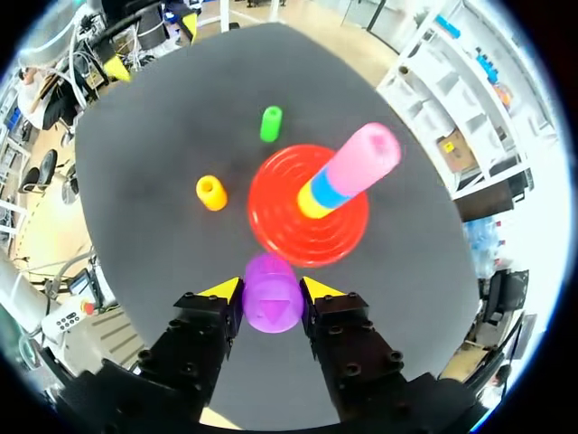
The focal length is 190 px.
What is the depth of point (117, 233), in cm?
22.2
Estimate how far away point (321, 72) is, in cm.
33.8
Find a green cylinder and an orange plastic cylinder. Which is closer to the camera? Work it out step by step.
Green cylinder: pixel (274, 113), depth ≈ 23.9 cm
Orange plastic cylinder: pixel (211, 193), depth ≈ 20.2 cm
Comparison: 20.2 < 23.9
Answer: orange plastic cylinder
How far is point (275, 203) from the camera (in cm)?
23.9
